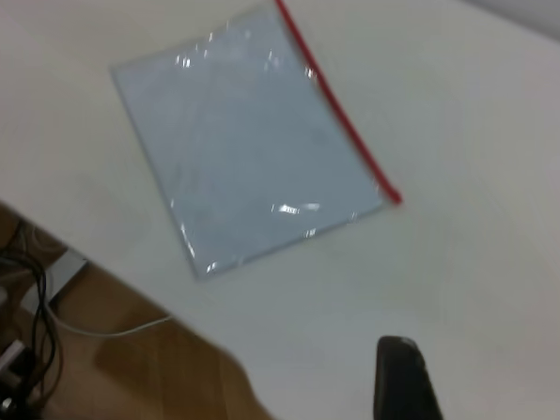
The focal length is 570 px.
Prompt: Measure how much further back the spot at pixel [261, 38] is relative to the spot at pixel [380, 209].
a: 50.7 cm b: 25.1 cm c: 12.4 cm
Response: c: 12.4 cm

